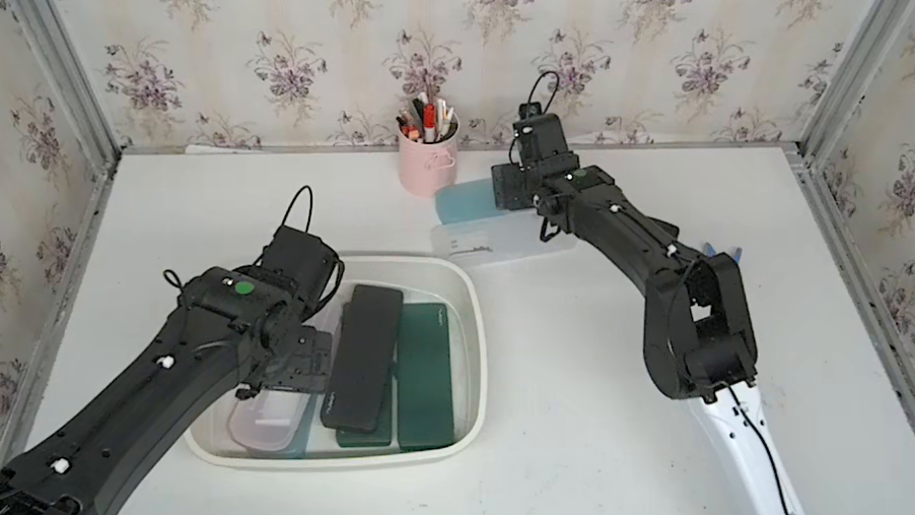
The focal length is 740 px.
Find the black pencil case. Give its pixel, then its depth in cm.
(363, 347), 96.1 cm
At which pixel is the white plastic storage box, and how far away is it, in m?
(406, 334), 0.993 m
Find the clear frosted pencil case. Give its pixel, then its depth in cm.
(263, 423), 87.0 cm
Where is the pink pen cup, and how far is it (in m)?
(425, 168), 1.116 m
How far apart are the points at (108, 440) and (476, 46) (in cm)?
82.0
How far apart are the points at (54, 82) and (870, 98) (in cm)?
124.6
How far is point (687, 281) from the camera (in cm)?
73.2
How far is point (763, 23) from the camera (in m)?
1.112
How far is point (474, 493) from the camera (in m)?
0.874
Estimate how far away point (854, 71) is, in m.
1.136
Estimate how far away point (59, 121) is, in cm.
113.4
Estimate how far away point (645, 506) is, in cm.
86.5
